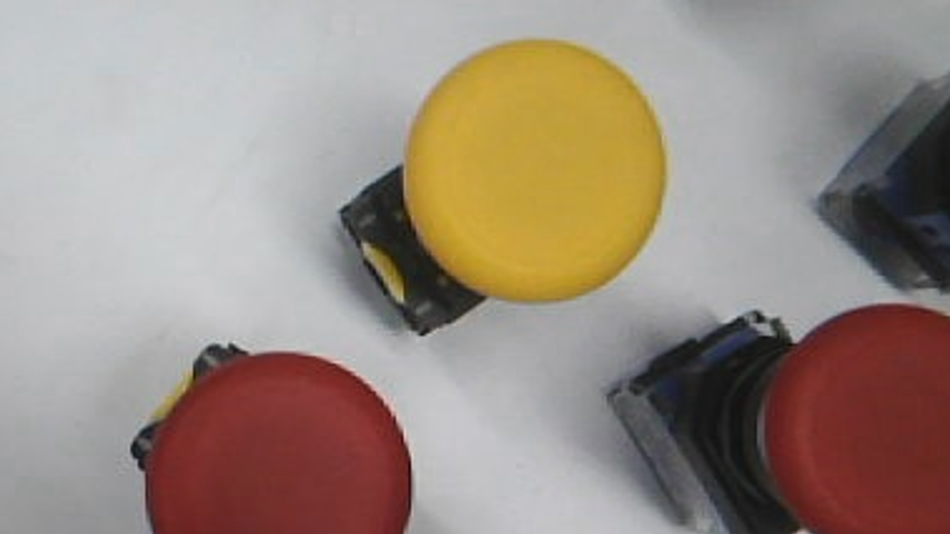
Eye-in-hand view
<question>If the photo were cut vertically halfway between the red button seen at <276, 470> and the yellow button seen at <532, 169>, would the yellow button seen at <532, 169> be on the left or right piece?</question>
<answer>Right</answer>
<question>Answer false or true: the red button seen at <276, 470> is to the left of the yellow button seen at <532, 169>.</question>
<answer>True</answer>
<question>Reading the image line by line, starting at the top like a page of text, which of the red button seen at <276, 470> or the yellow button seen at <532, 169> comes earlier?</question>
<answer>The yellow button</answer>
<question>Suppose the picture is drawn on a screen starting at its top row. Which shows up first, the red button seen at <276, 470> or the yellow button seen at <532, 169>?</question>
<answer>The yellow button</answer>
